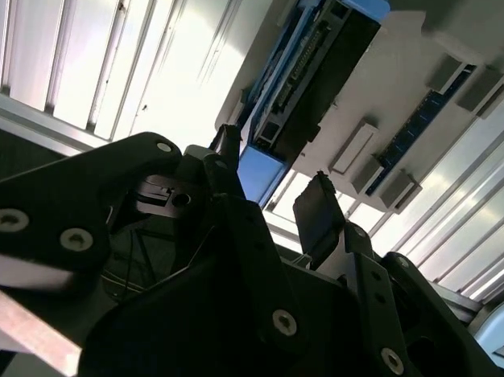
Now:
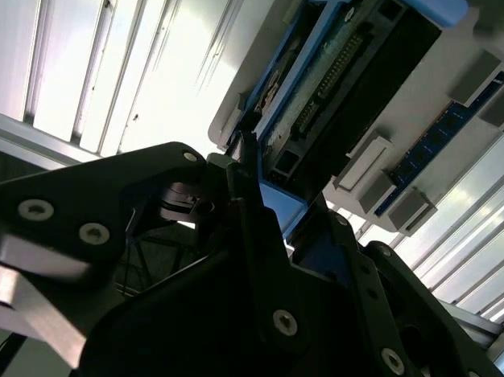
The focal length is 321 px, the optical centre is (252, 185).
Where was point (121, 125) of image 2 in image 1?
[132, 115]
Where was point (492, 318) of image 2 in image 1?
[471, 296]
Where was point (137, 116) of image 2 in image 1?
[146, 106]
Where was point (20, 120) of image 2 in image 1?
[41, 110]
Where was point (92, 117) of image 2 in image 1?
[106, 107]
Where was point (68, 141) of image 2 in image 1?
[83, 129]
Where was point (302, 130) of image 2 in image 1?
[280, 105]
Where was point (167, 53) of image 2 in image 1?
[173, 50]
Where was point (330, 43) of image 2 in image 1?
[304, 39]
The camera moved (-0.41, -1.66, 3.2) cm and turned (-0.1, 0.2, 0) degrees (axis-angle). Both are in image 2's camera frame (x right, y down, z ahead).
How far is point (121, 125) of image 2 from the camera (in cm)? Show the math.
Same point in image 1: (132, 115)
Lens distortion: small
Corrected for the turn = (132, 115) rotated by (0.1, -0.2, 0) degrees = (131, 114)
Parallax in y = 114 - 125 = -11 px
Pixels from centre = 114 - 185 = -71 px
Depth = (focal length * move down - pixels from centre * move ahead) / parallax = (321 * (-1.66) - (-71) * 3.2) / (-11) = (-532.86 - (-227.2)) / (-11) = -305.66 / (-11) = 27.8 cm
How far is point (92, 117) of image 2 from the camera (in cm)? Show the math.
Same point in image 1: (106, 107)
Lens distortion: small
Corrected for the turn = (106, 107) rotated by (0.1, -0.2, 0) degrees = (105, 106)
Parallax in x = 105 - 92 = 13 px
Pixels from centre = 105 - 252 = -147 px
Depth = (focal length * move right - pixels from centre * move ahead) / parallax = (321 * (-0.41) - (-147) * 3.2) / 13 = (-131.61 - (-470.4)) / 13 = 338.79 / 13 = 26.1 cm
